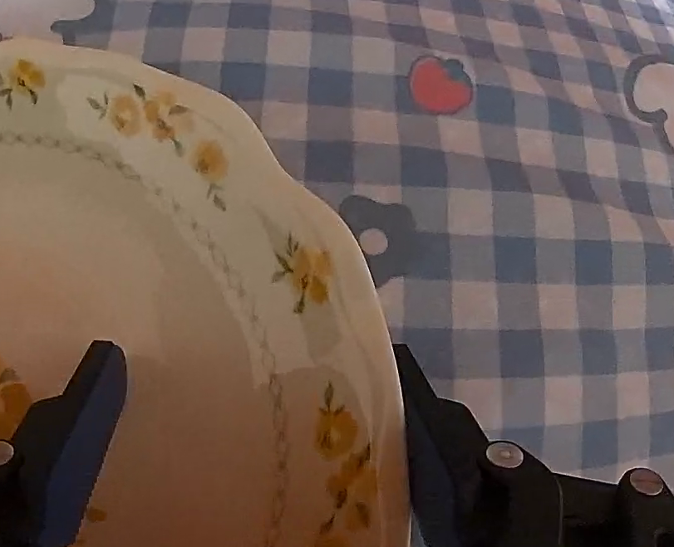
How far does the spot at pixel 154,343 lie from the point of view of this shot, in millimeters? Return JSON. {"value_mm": 121}
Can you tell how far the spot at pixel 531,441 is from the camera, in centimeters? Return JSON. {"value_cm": 13.8}
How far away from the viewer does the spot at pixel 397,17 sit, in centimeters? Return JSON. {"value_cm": 18.2}
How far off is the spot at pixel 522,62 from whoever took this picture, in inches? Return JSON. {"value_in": 7.2}
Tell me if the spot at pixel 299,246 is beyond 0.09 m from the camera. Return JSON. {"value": true}
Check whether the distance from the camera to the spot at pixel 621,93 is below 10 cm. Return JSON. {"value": false}
